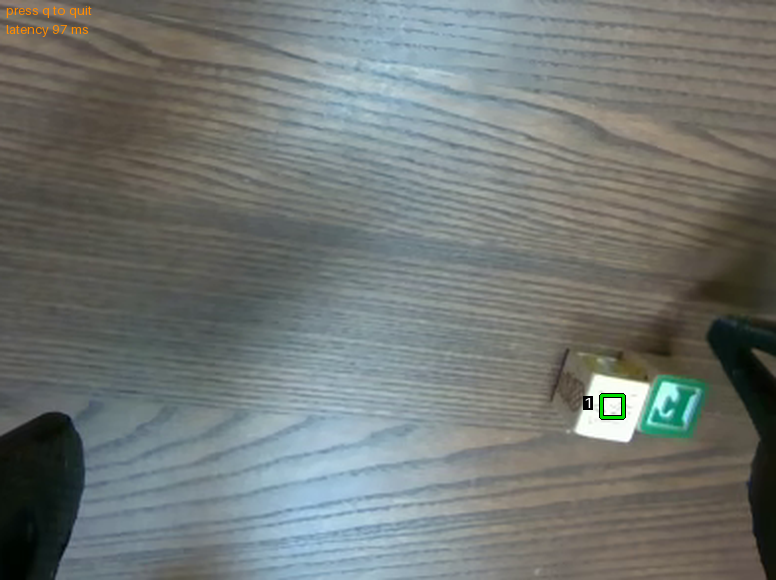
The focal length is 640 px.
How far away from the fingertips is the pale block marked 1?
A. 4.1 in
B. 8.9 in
B
